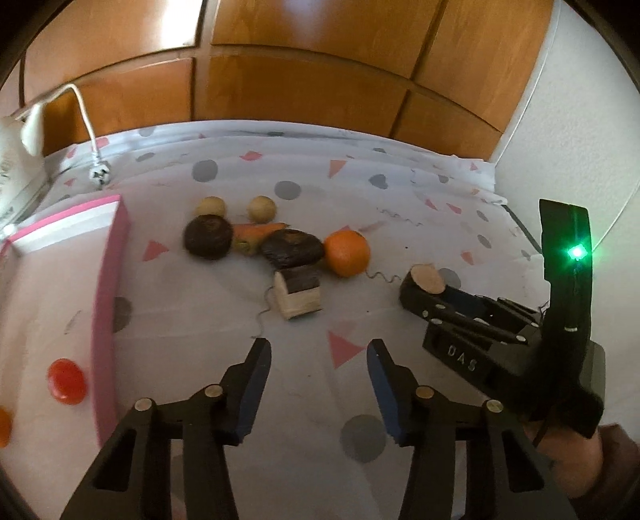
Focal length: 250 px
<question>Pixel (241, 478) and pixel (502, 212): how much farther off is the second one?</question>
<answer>35.6 cm.</answer>
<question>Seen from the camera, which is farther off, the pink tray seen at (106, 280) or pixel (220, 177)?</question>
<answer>Pixel (220, 177).</answer>
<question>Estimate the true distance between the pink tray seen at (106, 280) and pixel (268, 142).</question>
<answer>30.8 cm.</answer>
